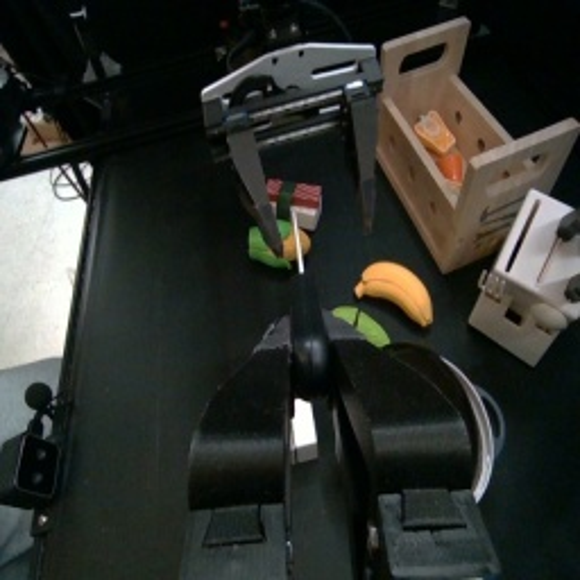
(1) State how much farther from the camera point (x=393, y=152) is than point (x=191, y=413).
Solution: 12.4 cm
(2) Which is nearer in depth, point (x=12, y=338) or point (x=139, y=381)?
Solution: point (x=139, y=381)
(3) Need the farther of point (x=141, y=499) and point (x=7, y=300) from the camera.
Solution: point (x=7, y=300)
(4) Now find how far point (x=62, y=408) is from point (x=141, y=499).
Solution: 15.2 cm
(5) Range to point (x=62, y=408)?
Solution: 43.9 cm
